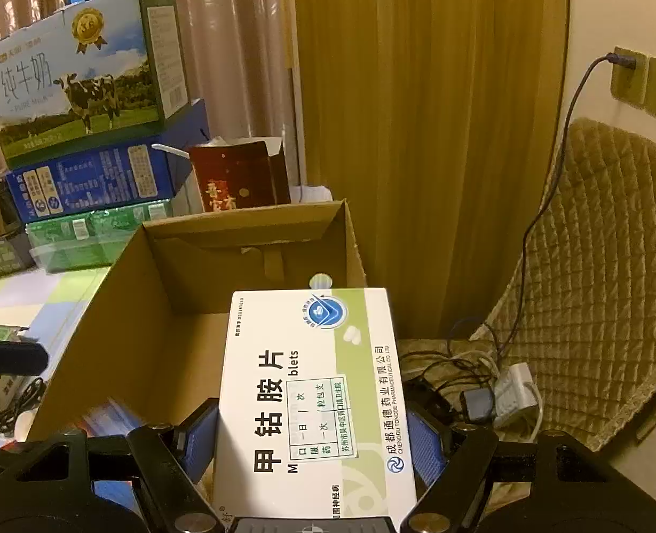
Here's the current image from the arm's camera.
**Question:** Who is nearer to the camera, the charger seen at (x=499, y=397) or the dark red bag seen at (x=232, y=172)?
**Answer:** The dark red bag

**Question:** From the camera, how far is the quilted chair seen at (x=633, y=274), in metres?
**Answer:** 0.443 m

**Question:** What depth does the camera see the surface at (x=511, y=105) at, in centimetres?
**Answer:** 65.6 cm

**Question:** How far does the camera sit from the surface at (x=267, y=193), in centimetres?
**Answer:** 47.8 cm

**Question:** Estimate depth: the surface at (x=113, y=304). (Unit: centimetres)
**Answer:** 30.8 cm

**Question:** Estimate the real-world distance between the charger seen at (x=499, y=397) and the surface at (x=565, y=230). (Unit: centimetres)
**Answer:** 30.9 cm

